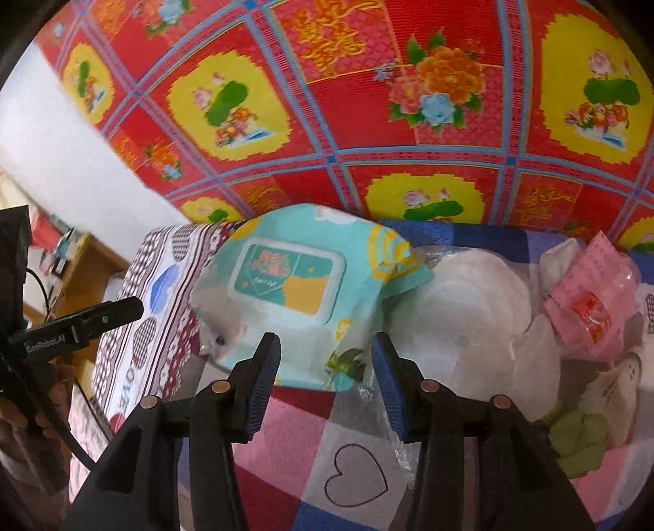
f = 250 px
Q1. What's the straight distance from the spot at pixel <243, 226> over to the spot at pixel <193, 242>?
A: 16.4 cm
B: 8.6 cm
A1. A

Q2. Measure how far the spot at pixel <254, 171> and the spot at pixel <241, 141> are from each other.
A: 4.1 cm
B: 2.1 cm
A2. A

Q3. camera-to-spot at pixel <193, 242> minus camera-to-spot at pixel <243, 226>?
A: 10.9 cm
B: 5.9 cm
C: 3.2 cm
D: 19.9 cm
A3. A

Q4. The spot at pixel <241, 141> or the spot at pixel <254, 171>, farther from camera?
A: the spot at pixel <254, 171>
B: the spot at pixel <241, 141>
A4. A

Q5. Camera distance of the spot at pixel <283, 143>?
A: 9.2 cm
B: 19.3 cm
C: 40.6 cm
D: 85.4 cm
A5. B

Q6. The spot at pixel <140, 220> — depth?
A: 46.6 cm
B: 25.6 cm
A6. A

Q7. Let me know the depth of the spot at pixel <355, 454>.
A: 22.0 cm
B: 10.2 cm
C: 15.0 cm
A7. C

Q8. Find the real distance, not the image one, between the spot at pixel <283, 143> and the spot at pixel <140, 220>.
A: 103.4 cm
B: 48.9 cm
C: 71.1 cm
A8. B

